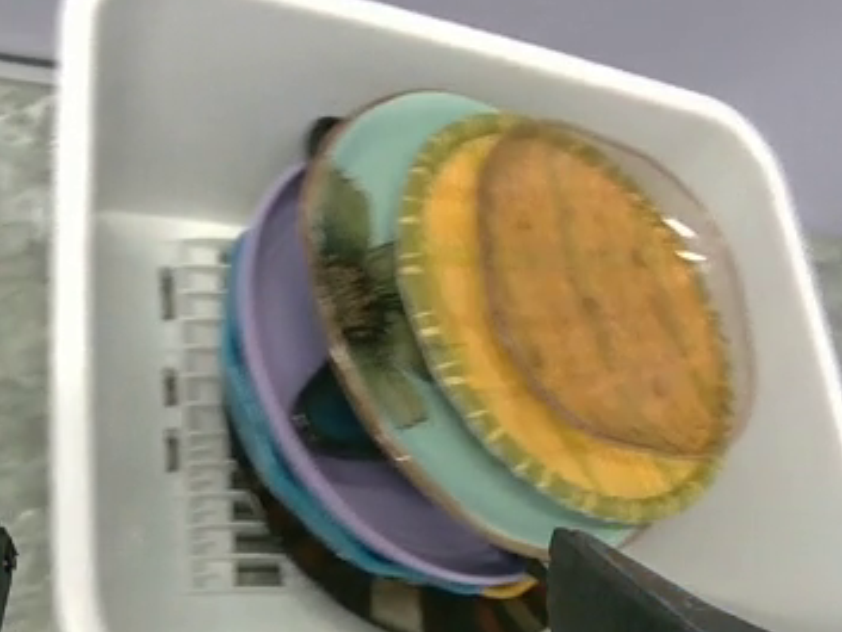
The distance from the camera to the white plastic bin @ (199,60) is 0.377 m.
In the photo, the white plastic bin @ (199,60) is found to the left of the gripper.
